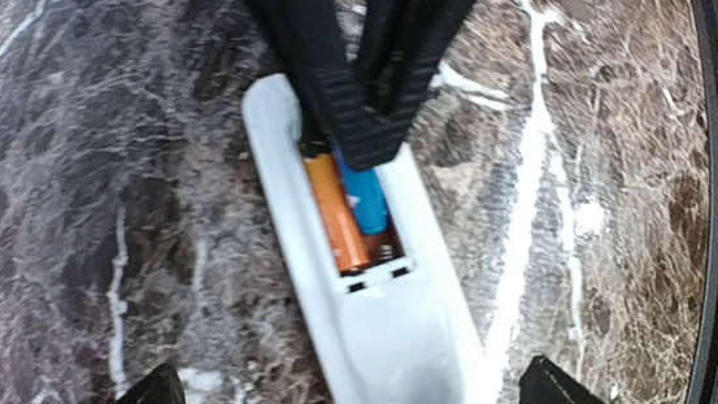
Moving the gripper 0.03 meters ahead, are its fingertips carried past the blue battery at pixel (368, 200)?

No.

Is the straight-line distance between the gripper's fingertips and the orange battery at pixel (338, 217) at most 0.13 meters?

Yes.

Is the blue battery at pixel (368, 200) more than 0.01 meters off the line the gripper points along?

Yes.

